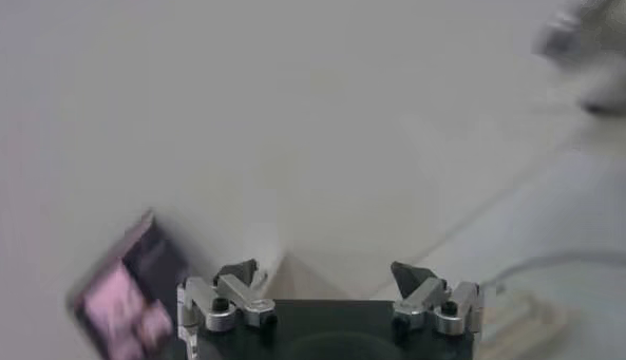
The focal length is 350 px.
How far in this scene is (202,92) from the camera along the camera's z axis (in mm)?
720

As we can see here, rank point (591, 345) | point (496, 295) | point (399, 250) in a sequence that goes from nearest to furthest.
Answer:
point (591, 345) < point (496, 295) < point (399, 250)

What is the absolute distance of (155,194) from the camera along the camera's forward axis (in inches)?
30.64

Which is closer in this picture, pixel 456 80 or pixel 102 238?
pixel 456 80

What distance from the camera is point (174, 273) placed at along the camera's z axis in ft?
2.494

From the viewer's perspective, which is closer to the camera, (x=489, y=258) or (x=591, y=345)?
(x=591, y=345)

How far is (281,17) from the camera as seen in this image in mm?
667

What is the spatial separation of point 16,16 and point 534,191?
107.2 cm

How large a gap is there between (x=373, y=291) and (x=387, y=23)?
0.532 meters

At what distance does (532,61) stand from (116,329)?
1042mm

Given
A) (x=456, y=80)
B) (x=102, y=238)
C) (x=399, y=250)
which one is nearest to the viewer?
(x=456, y=80)

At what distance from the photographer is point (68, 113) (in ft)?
2.537

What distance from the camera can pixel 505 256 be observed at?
1.624 ft

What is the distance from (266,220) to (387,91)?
361 mm

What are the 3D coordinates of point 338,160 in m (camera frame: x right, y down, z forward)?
(0.051, -0.038, 0.699)

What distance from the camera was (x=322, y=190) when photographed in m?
0.714

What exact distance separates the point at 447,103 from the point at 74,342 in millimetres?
1051

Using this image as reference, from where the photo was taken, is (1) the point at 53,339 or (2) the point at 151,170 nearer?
(2) the point at 151,170

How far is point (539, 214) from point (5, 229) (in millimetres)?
1157

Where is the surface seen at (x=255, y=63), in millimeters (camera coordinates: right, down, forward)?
(-114, -231, 693)

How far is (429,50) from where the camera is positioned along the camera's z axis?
639 millimetres

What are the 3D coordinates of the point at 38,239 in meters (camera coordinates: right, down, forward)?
(-0.679, 0.146, 0.847)

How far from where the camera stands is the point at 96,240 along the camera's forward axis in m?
0.822
